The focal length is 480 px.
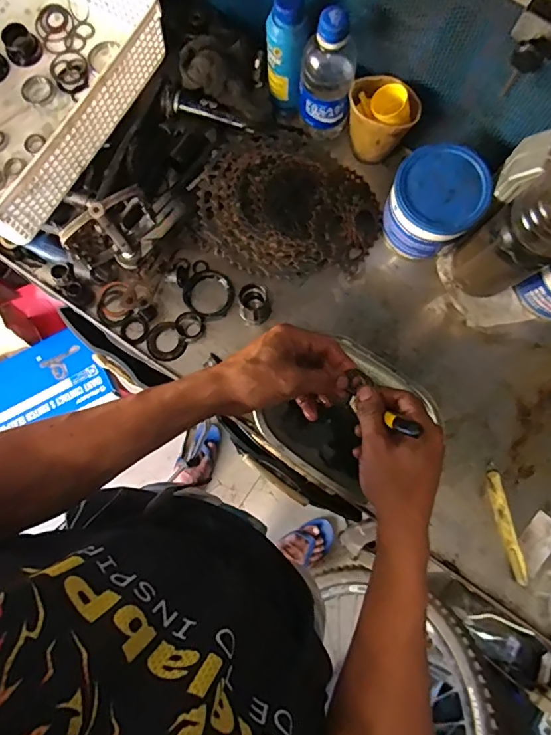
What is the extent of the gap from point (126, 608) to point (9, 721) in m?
0.103

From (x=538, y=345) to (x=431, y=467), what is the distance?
0.969ft

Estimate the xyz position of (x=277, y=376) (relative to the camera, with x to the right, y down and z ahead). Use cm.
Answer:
(0.1, 0.8, 42.3)

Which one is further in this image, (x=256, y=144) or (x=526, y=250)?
(x=256, y=144)

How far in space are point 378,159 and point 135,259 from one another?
0.332m

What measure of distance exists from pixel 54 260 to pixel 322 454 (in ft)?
1.335

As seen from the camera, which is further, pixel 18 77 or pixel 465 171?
pixel 18 77

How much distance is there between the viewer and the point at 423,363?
588mm

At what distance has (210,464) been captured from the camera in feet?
4.490

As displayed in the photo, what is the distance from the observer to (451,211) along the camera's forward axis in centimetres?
51.8

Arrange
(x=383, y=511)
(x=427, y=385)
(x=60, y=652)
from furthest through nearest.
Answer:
(x=427, y=385)
(x=383, y=511)
(x=60, y=652)

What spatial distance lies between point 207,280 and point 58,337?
0.490m

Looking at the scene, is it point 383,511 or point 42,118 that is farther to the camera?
point 42,118

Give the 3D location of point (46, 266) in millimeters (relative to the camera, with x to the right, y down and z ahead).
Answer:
(-292, -129, 606)

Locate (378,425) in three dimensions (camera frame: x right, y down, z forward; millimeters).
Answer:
(91, 52, 425)

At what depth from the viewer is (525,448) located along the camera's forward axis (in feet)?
1.855

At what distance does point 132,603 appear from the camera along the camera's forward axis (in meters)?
0.294

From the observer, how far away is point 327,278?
23.64 inches

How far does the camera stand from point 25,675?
0.204 metres

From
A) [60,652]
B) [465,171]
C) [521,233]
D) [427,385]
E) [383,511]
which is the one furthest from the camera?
[427,385]

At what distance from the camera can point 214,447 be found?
54.17 inches

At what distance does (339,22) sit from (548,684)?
1254mm

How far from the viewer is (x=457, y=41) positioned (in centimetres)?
47.6
